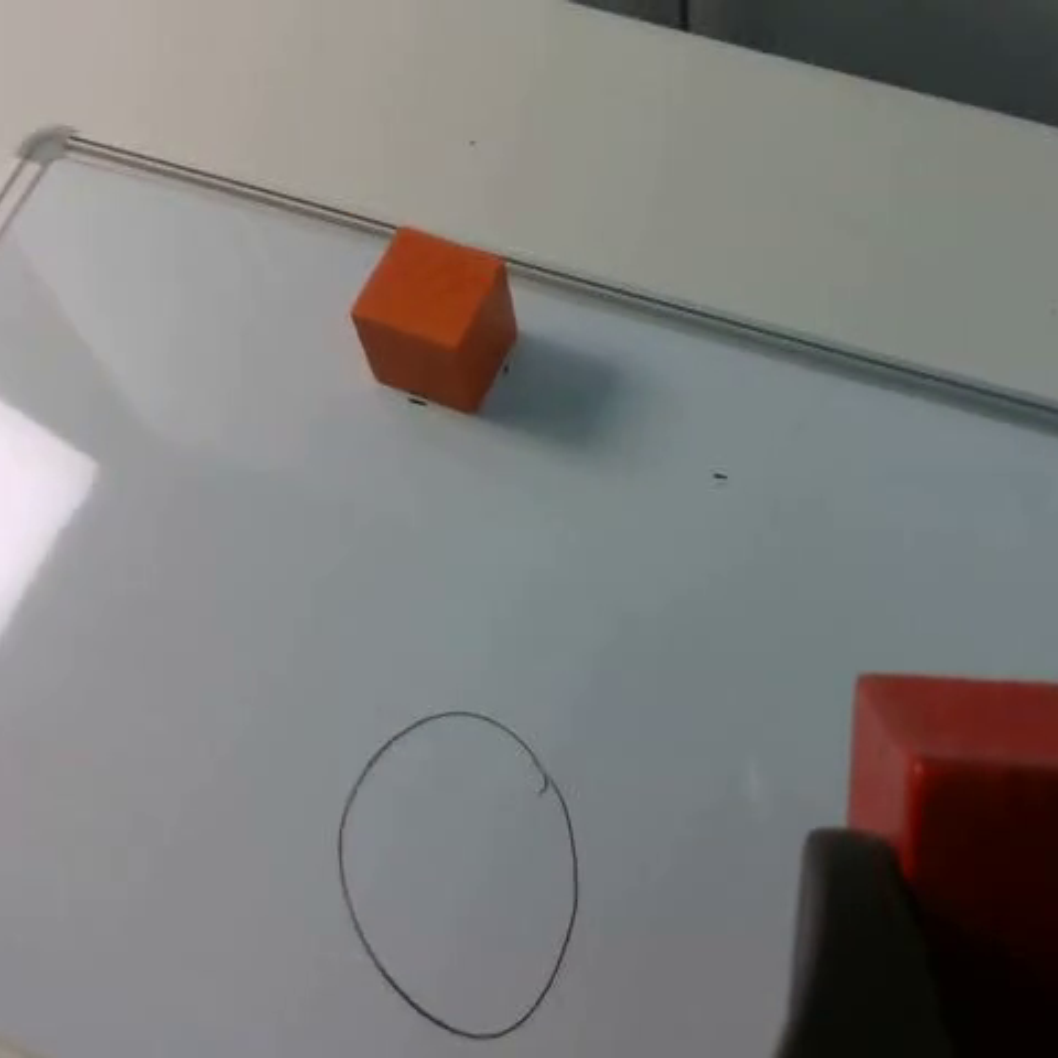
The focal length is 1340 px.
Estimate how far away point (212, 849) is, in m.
0.51
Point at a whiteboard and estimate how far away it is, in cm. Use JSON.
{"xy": [239, 560], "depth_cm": 56.2}
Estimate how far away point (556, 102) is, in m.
0.67
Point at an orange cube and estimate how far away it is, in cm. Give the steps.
Pixel: (433, 309)
Edge pixels: (362, 291), (511, 345)
Size in the image = √((511 − 362)² + (345 − 291)²) = 158 px
Physical size ≈ 6.9 cm
Distance = focal length × physical size ÷ size in the image = 1340 × 6.9 ÷ 158 = 58.5 cm
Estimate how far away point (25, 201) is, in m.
0.65
